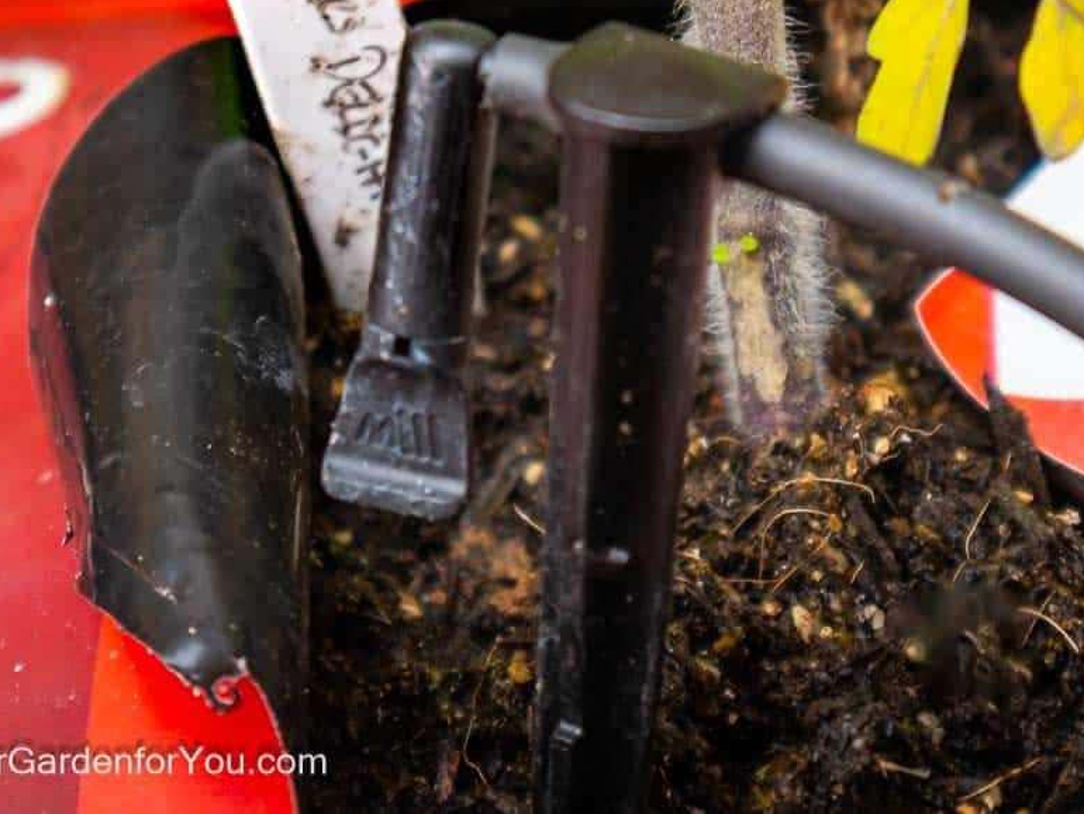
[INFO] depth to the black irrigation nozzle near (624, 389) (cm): 26.6
